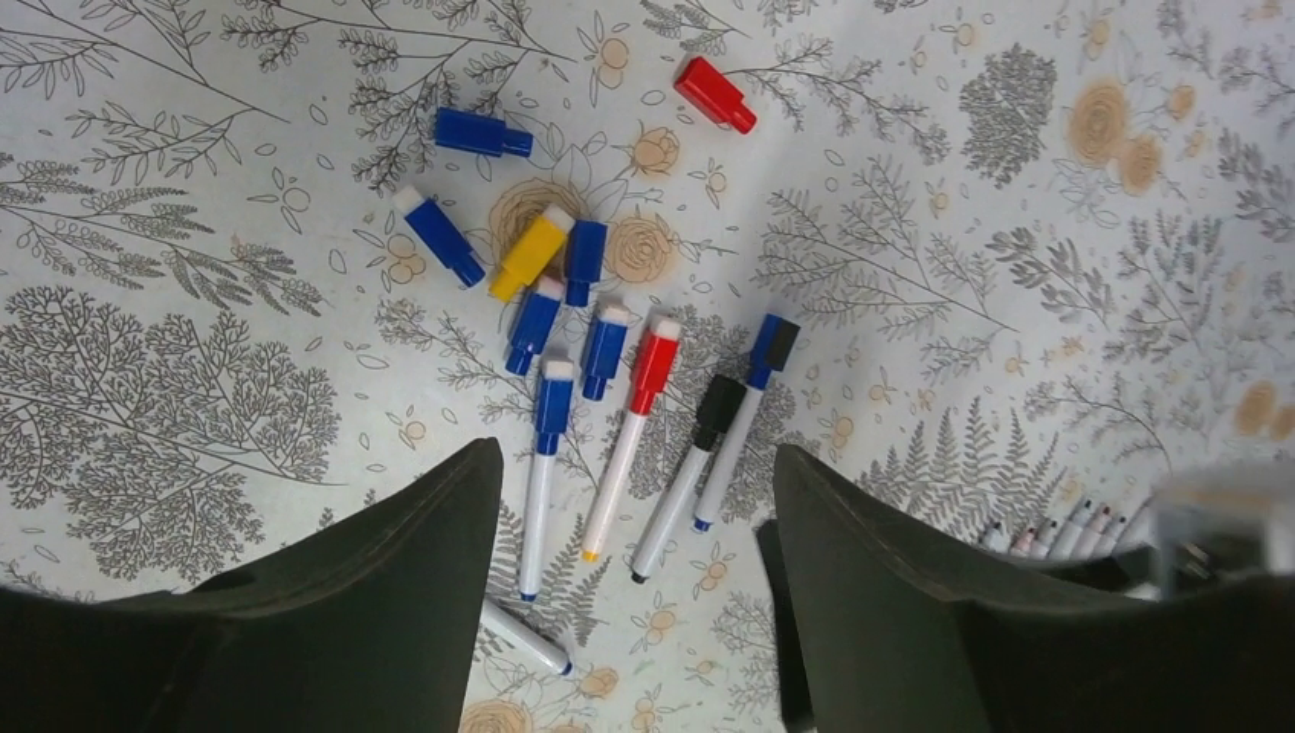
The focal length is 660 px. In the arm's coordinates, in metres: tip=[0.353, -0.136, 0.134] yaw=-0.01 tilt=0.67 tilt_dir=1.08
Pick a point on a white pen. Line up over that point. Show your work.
White pen: at (559, 370)
Going straight down, the gripper lands at: (541, 340)
Error right in the image ≈ 0.007 m
Error up in the image ≈ -0.013 m
Image right, in the arm's axes = (cos(yaw), sin(yaw)) = (cos(-0.01), sin(-0.01)) = (1.000, -0.010)
Image up, in the arm's axes = (-sin(yaw), cos(yaw)) = (0.010, 1.000)
Move = error right · image right + error up · image up = 0.007 · (1.000, -0.010) + (-0.013) · (0.010, 1.000) = (0.007, -0.013) m
Goal = tip + move = (0.353, -0.136) + (0.007, -0.013) = (0.360, -0.149) m
Distance to move = √(0.007² + (-0.013)²) = 0.015 m
Lined up before moving (within 0.02 m)? 0.015 < 0.02, so yes
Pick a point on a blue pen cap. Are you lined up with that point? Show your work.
Blue pen cap: at (587, 240)
Going straight down, the gripper lands at: (541, 340)
Error right in the image ≈ 0.019 m
Error up in the image ≈ 0.038 m
Image right, in the arm's axes = (cos(yaw), sin(yaw)) = (cos(-0.01), sin(-0.01)) = (1.000, -0.010)
Image up, in the arm's axes = (-sin(yaw), cos(yaw)) = (0.010, 1.000)
Move = error right · image right + error up · image up = 0.019 · (1.000, -0.010) + 0.038 · (0.010, 1.000) = (0.019, 0.038) m
Goal = tip + move = (0.353, -0.136) + (0.019, 0.038) = (0.372, -0.098) m
Distance to move = √(0.019² + 0.038²) = 0.042 m
Lined up (within 0.02 m)? 0.042 ≥ 0.02, so no
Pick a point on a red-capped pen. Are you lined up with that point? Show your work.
Red-capped pen: at (658, 347)
Going straight down, the gripper lands at: (541, 340)
Error right in the image ≈ 0.048 m
Error up in the image ≈ -0.007 m
Image right, in the arm's axes = (cos(yaw), sin(yaw)) = (cos(-0.01), sin(-0.01)) = (1.000, -0.010)
Image up, in the arm's axes = (-sin(yaw), cos(yaw)) = (0.010, 1.000)
Move = error right · image right + error up · image up = 0.048 · (1.000, -0.010) + (-0.007) · (0.010, 1.000) = (0.048, -0.007) m
Goal = tip + move = (0.353, -0.136) + (0.048, -0.007) = (0.401, -0.143) m
Distance to move = √(0.048² + (-0.007)²) = 0.049 m
Lined up (within 0.02 m)? 0.049 ≥ 0.02, so no
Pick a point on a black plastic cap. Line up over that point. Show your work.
Black plastic cap: at (726, 390)
Going straight down, the gripper lands at: (541, 340)
Error right in the image ≈ 0.081 m
Error up in the image ≈ -0.029 m
Image right, in the arm's axes = (cos(yaw), sin(yaw)) = (cos(-0.01), sin(-0.01)) = (1.000, -0.010)
Image up, in the arm's axes = (-sin(yaw), cos(yaw)) = (0.010, 1.000)
Move = error right · image right + error up · image up = 0.081 · (1.000, -0.010) + (-0.029) · (0.010, 1.000) = (0.081, -0.030) m
Goal = tip + move = (0.353, -0.136) + (0.081, -0.030) = (0.434, -0.166) m
Distance to move = √(0.081² + (-0.030)²) = 0.086 m
Lined up before moving (within 0.02 m)? 0.086 ≥ 0.02, so no
